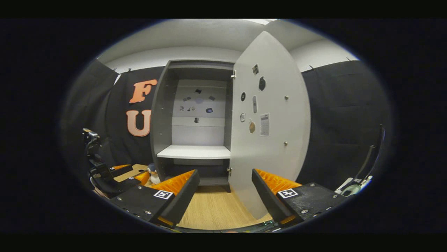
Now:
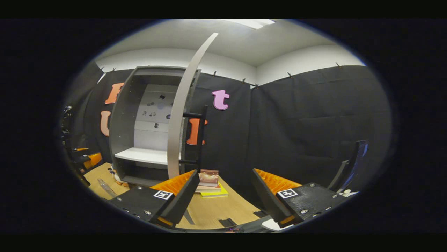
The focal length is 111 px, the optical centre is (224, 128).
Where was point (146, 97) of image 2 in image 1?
[180, 92]
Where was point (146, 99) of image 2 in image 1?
[181, 94]
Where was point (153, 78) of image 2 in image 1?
[189, 72]
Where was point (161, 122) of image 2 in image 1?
[201, 116]
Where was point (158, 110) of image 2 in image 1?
[196, 104]
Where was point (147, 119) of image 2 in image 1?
[185, 114]
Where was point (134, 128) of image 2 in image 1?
[171, 125]
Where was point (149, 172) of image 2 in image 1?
[189, 169]
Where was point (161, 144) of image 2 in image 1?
[203, 139]
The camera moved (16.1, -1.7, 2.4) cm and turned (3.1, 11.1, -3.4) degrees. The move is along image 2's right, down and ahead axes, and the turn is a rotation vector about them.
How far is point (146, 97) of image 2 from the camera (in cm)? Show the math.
Same point in image 1: (180, 92)
Lens distortion: too large to triangulate
Estimated depth ≈ 71.3 cm
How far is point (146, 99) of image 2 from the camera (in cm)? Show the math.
Same point in image 1: (181, 94)
Lens distortion: too large to triangulate
Estimated depth ≈ 71.5 cm
